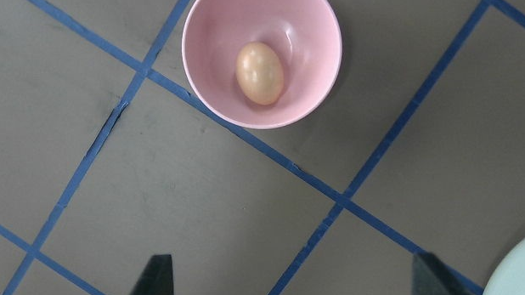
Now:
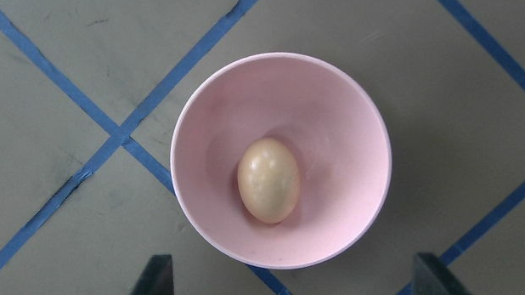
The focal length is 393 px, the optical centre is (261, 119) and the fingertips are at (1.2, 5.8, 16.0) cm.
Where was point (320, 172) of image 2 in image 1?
[297, 61]
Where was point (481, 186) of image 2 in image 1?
[422, 50]
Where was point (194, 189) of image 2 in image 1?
[207, 89]
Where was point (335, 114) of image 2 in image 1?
[298, 13]
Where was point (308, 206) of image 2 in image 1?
[294, 88]
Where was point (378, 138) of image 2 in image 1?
[329, 20]
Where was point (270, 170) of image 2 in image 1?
[258, 64]
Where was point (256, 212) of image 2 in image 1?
[254, 96]
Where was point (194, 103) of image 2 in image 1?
[190, 21]
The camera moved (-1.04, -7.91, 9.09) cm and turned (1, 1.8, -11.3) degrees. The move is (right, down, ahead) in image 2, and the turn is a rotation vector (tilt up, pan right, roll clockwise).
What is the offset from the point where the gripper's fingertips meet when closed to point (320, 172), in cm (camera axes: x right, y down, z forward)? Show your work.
In image 1: (297, 61)
Lens distortion: small
Without the rotation = (297, 61) rotated by (-1, -1.8, 11.3) degrees = (295, 75)
Shift in y = 75 - 172 = -97 px
Pixels from centre = 75 - 119 = -44 px
Depth = (focal length · move down - pixels from centre · move ahead) / shift = (393 · (-7.91) - (-44) · 9.09) / (-97) = (-3108.63 - (-399.96)) / (-97) = -2708.67 / (-97) = 27.9 cm
Right of the camera = (x - centre x) · depth / focal length = (320 - 261) · 27.9 / 393 = 4.2 cm
Down from the camera = (y - centre y) · depth / focal length = (172 - 119) · 27.9 / 393 = 3.8 cm
From the fingertips = (right, down, depth) - fingertips = (4.2, 3.8, 27.9) - (1.2, 5.8, 16.0) = (3.0, -2.0, 11.9) cm
If I closed now, would that point be between the fingertips? no
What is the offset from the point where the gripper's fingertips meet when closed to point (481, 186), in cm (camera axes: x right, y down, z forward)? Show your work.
In image 1: (422, 50)
Lens distortion: small
Without the rotation = (422, 50) rotated by (-1, -1.8, 11.3) degrees = (417, 89)
Shift in y = 89 - 186 = -97 px
Pixels from centre = 89 - 119 = -30 px
Depth = (focal length · move down - pixels from centre · move ahead) / shift = (393 · (-7.91) - (-30) · 9.09) / (-97) = (-3108.63 - (-272.7)) / (-97) = -2835.93 / (-97) = 29.2 cm
Right of the camera = (x - centre x) · depth / focal length = (481 - 261) · 29.2 / 393 = 16.3 cm
Down from the camera = (y - centre y) · depth / focal length = (186 - 119) · 29.2 / 393 = 5.0 cm
From the fingertips = (right, down, depth) - fingertips = (16.3, 5.0, 29.2) - (1.2, 5.8, 16.0) = (15.1, -0.8, 13.2) cm
If I closed now, would that point be between the fingertips? no
